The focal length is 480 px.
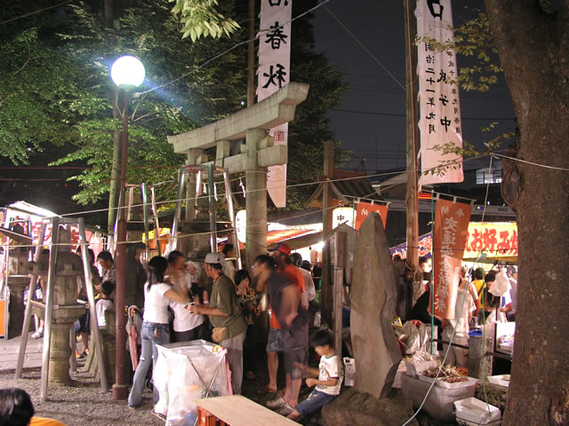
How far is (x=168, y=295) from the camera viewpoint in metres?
6.87

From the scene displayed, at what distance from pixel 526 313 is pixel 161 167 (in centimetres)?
1394

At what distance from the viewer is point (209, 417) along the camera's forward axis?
5355 millimetres

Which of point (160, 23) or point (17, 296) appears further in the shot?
point (160, 23)

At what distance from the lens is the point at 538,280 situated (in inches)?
177

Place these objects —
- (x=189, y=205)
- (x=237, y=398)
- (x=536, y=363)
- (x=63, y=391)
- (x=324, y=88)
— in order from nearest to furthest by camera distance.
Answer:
(x=536, y=363) < (x=237, y=398) < (x=63, y=391) < (x=189, y=205) < (x=324, y=88)

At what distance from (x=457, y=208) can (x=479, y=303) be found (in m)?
2.57

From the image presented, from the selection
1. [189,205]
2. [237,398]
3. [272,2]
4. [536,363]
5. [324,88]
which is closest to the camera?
[536,363]

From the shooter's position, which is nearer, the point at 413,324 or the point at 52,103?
the point at 413,324

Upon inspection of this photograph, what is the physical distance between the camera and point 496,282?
10852 millimetres

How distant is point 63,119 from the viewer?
1670 cm

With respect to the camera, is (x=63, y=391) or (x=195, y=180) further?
(x=195, y=180)

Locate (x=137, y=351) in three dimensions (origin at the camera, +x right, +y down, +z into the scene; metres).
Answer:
(-2.49, 2.34, 8.04)

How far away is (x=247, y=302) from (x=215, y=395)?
231cm

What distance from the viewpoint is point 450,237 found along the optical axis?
995 cm

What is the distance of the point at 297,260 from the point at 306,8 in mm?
14984

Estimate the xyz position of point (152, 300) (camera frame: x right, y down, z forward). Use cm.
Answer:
(-192, 127, 692)

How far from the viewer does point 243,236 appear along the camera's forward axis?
1328 centimetres

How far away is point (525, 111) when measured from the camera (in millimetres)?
4703

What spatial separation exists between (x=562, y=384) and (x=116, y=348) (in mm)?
6437

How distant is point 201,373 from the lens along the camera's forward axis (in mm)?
6059

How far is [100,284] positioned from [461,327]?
7.75 metres

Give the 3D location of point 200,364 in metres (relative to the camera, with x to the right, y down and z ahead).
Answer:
(-1.07, 1.93, 6.06)
